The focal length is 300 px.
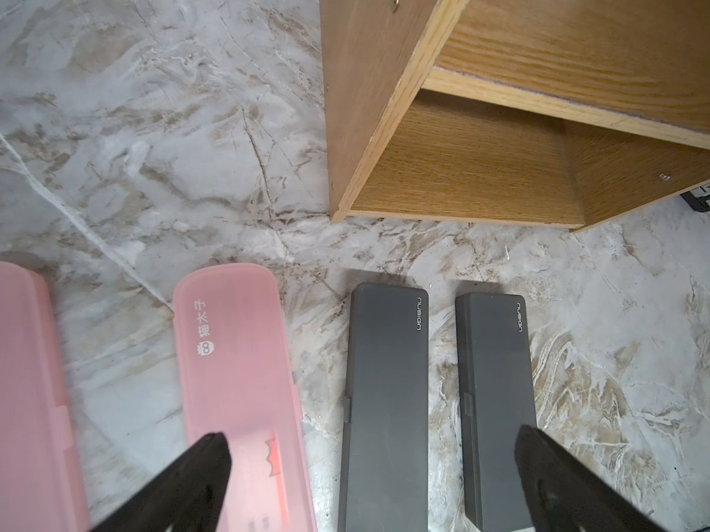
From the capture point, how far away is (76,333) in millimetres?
219

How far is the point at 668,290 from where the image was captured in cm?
39.4

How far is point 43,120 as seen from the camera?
242 millimetres

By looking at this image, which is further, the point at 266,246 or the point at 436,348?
the point at 436,348

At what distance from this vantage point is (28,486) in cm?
18.4

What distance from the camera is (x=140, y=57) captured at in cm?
27.2

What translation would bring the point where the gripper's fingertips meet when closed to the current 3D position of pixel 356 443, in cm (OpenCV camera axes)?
(-0.4, 7.4, 13.1)

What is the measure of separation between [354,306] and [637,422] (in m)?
0.38

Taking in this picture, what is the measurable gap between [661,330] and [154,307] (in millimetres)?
584

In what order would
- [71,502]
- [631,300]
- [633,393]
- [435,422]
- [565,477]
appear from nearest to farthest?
[565,477], [71,502], [435,422], [633,393], [631,300]

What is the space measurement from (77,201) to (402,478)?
314 mm

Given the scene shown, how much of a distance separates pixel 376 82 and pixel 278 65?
0.620 ft

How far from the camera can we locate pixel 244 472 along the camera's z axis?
209 mm

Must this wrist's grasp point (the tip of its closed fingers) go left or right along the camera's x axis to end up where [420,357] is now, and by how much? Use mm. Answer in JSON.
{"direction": "right", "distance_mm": 51}

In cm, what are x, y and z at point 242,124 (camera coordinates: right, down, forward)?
(-10.2, -12.0, 28.3)

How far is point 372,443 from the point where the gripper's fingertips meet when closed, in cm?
15.4

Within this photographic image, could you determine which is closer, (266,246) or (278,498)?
(278,498)

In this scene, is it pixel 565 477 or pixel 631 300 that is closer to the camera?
pixel 565 477

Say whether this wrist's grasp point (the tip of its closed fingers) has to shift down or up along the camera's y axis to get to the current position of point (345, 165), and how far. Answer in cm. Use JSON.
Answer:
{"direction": "up", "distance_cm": 12.6}

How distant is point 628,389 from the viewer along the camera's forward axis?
33.8 centimetres

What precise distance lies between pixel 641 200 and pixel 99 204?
1.593 ft

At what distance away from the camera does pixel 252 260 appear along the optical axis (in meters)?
0.26

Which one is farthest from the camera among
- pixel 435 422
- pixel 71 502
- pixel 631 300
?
pixel 631 300

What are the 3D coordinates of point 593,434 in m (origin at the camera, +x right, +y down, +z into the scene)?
(0.266, 0.176, 0.311)

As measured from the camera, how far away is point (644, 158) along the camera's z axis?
28.5cm

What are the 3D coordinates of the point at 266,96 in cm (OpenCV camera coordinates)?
(-8.3, -15.0, 29.6)

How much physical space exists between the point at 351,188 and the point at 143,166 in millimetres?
170
